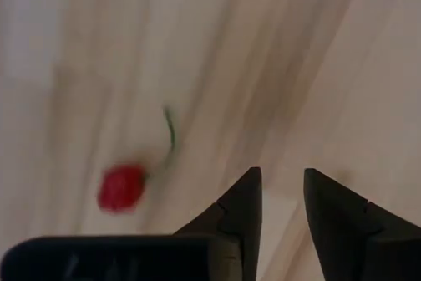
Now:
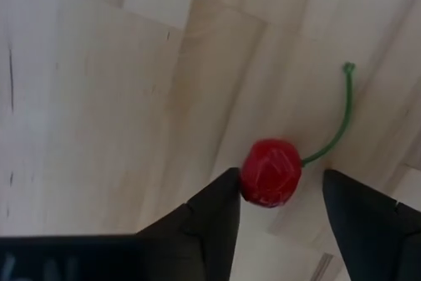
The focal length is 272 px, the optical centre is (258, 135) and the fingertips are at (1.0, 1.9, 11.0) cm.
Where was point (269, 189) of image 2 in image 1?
[120, 201]
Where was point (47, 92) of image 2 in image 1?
out of view
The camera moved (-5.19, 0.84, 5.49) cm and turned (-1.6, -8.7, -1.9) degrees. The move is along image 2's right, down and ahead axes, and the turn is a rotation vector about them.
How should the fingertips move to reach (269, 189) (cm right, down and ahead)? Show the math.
In image 1: (120, 201)
Lens distortion: small
Without the rotation = (120, 201) rotated by (1.6, 8.7, 1.9) degrees = (167, 186)
Shift in x = 167 - 269 = -102 px
Pixels from centre = 167 - 258 = -91 px
Depth = (focal length * move right - pixels from centre * move ahead) / shift = (272 * (-5.19) - (-91) * 5.49) / (-102) = (-1411.68 - (-499.59)) / (-102) = -912.09 / (-102) = 8.9 cm
Right of the camera = (x - centre x) * depth / focal length = (269 - 258) * 8.9 / 272 = 0.4 cm
Down from the camera = (y - centre y) * depth / focal length = (189 - 135) * 8.9 / 272 = 1.8 cm
From the fingertips = (right, down, depth) - fingertips = (0.4, 1.8, 8.9) - (1.0, 1.9, 11.0) = (-0.6, -0.1, -2.1) cm
Is that point where the fingertips would close? yes
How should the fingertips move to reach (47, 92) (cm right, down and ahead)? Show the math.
In image 1: out of view, so can't triangulate
Depth: about 10.7 cm
Right of the camera: about -8.5 cm
Down from the camera: about -1.7 cm
From the fingertips = (right, down, depth) - fingertips = (-8.5, -1.7, 10.7) - (1.0, 1.9, 11.0) = (-9.5, -3.6, -0.3) cm
Is that point where the fingertips would close? no
